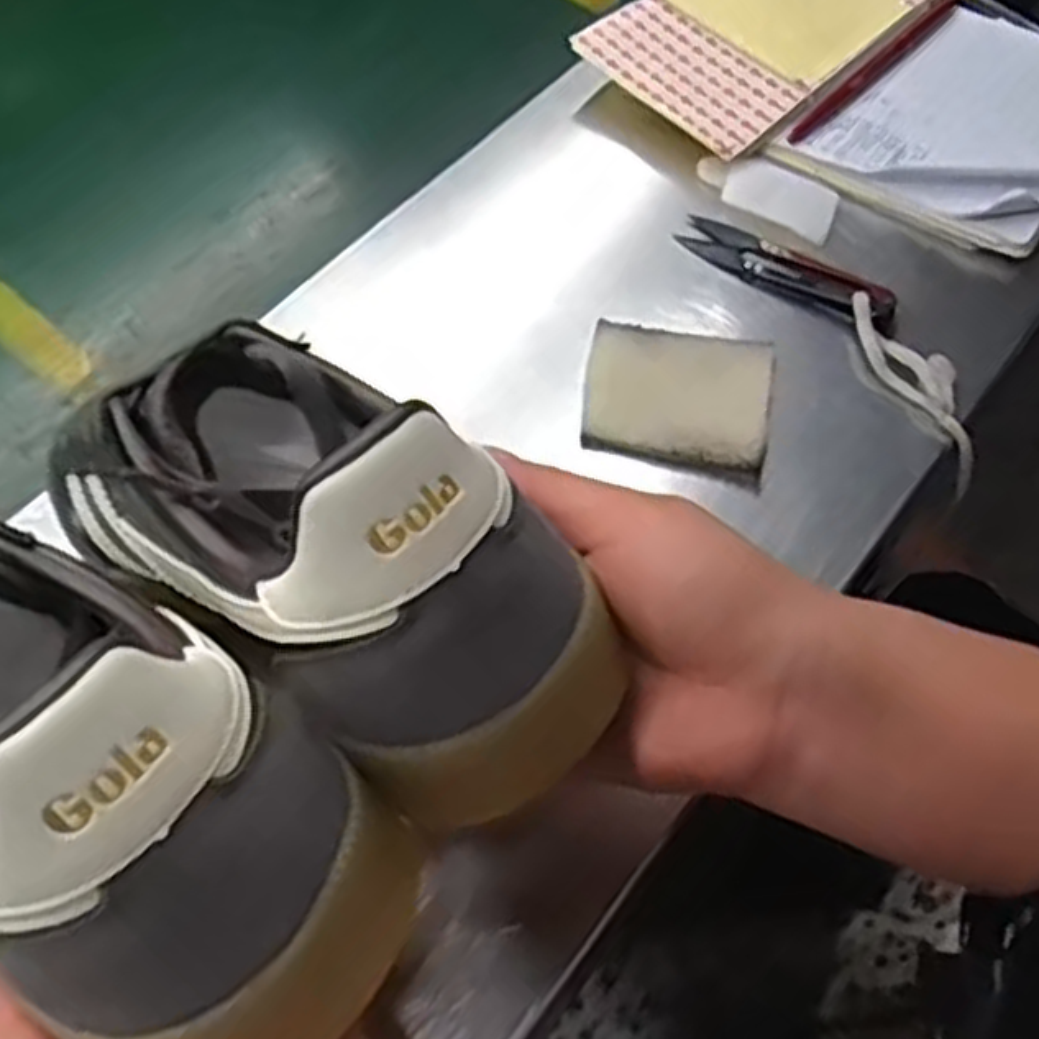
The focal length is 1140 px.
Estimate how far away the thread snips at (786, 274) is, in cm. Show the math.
Endpoints: (679, 234), (894, 315)
Actual size ≈ 10.1 cm
Apparent size = √((894 - 679)² + (315 - 234)²) = 230 px
Depth = focal length · actual size / apparent size = 1140 · 10.1 / 230 = 50.1 cm
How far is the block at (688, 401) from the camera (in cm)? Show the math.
Endpoints: (582, 388), (770, 416)
Actual size ≈ 7.8 cm
Apparent size = √((770 - 582)² + (416 - 388)²) = 190 px
Depth = focal length · actual size / apparent size = 1140 · 7.8 / 190 = 46.8 cm
